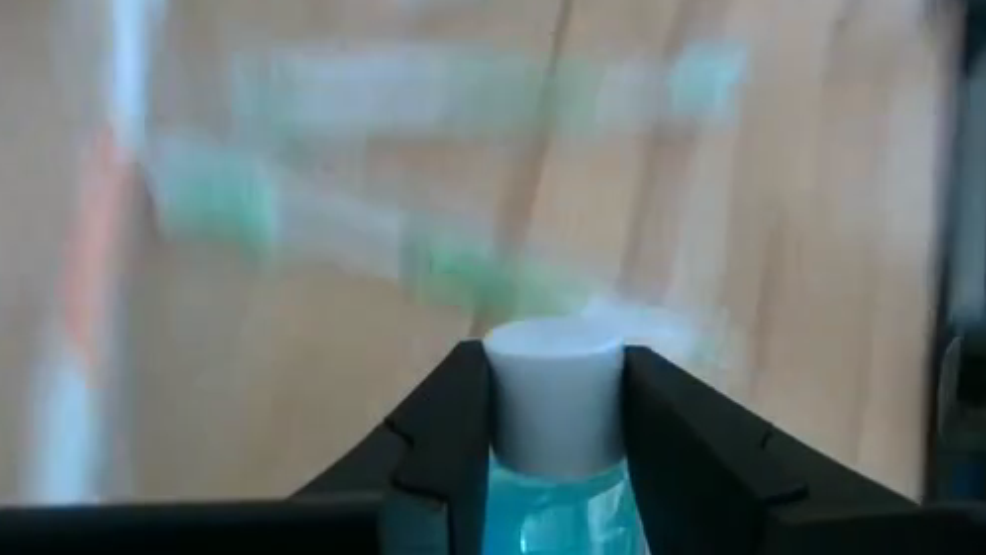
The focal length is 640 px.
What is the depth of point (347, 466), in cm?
6.6
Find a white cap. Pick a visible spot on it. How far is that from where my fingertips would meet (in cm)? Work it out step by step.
Where the fingertips would meet: pixel (557, 368), depth ≈ 11.0 cm
White cap: pixel (557, 357), depth ≈ 9.3 cm
Ahead = object depth − fingertip depth = 9.3 − 11.0 = -1.7 cm
Right of the fingertips ≈ -0.2 cm
Down from the fingertips ≈ -0.4 cm
Distance = √(ahead² + right² + down²) = √((-1.7)² + (-0.2)² + (-0.4)²) = 1.8 cm
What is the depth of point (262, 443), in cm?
16.0
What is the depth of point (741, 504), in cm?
6.2
